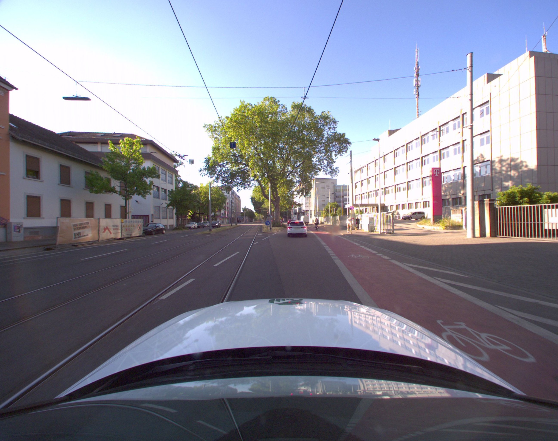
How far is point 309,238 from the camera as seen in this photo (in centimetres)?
1716

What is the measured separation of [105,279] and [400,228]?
24.3 metres

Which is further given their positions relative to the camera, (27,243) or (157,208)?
(157,208)

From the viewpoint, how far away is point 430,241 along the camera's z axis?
1261 centimetres

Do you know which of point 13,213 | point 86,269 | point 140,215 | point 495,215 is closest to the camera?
point 86,269

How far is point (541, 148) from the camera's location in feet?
89.5

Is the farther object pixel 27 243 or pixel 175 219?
pixel 175 219

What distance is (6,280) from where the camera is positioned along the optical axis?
5.73m

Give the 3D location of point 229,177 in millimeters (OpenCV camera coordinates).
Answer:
(-9087, -6882, 35337)

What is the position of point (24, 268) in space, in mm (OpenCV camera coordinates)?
(-9129, 1722, 7367)

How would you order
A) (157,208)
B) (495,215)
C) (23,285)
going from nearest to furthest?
(23,285) < (495,215) < (157,208)

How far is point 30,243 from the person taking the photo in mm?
15343

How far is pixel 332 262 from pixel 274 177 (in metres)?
26.3

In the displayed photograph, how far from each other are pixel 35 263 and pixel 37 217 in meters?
14.4

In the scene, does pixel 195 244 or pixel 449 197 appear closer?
pixel 195 244

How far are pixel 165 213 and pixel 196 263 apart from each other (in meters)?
40.4

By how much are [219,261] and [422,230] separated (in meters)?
20.4

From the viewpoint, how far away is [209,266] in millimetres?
6959

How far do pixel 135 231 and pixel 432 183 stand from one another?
1248 inches

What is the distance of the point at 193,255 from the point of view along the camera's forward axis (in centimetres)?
951

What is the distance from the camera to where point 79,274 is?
6.30m

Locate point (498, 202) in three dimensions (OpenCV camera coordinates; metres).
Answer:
(14.36, -1.10, 13.92)

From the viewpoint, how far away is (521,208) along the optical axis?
13.3 m
